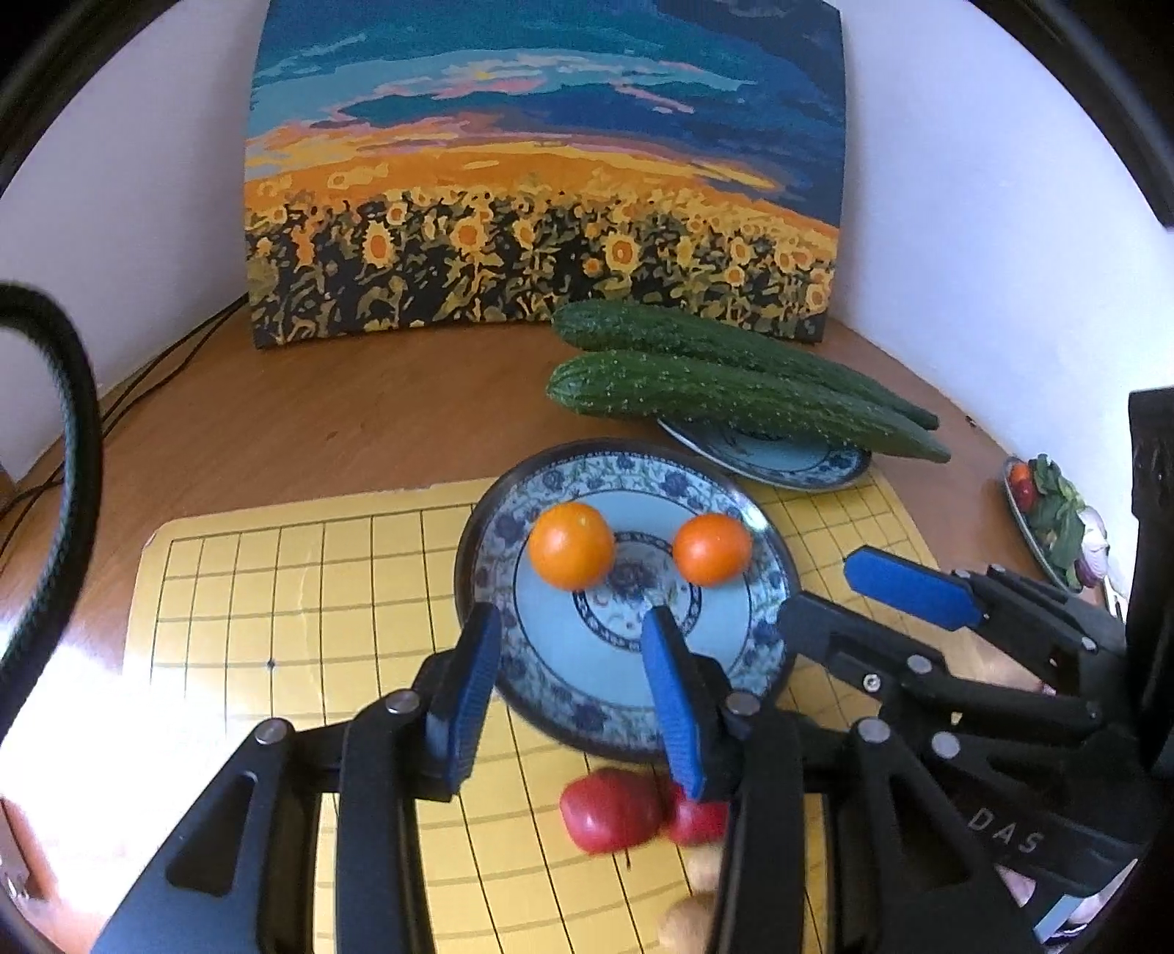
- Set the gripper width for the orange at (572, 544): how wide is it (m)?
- 0.032 metres.
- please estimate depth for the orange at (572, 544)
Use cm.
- 16.1 centimetres.
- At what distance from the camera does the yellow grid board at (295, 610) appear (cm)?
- 16.1 centimetres.
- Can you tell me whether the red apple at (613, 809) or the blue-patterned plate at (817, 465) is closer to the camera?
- The red apple.
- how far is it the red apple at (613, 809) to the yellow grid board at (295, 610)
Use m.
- 0.146 metres.
